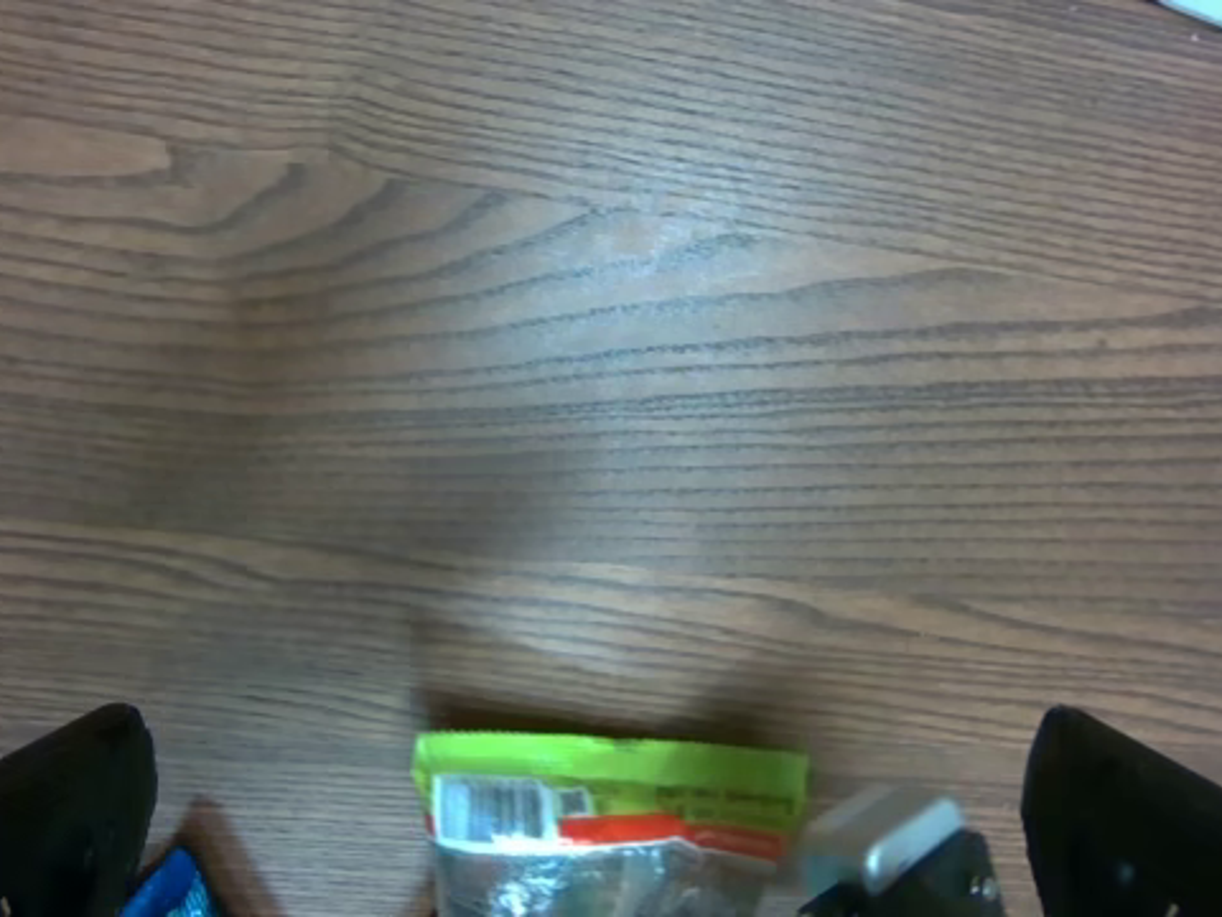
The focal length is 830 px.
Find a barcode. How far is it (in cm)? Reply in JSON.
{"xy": [490, 811], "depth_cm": 28.2}
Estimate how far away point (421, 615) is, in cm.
28.3
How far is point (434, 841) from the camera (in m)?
0.287
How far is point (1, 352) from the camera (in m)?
0.252
